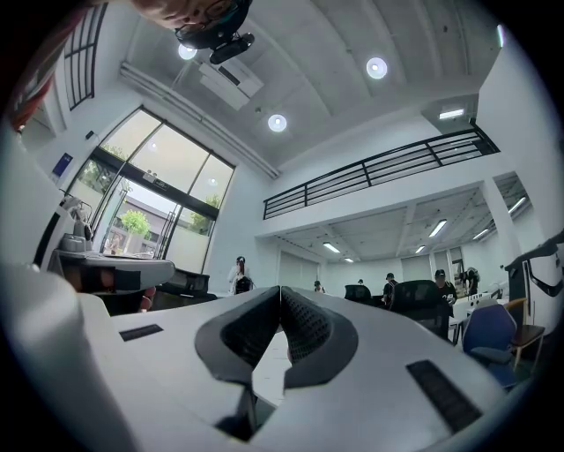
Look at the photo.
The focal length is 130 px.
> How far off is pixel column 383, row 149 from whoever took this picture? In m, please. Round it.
Pixel column 383, row 149 sits about 2.26 m away.
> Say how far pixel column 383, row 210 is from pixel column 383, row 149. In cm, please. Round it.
Best guess: 153 cm.
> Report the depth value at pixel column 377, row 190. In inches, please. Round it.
That's 76 in.
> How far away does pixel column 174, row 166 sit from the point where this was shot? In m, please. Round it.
Approximately 2.53 m.
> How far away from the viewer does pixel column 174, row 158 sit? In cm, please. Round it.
254 cm, roughly.
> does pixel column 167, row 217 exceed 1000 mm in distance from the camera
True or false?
true
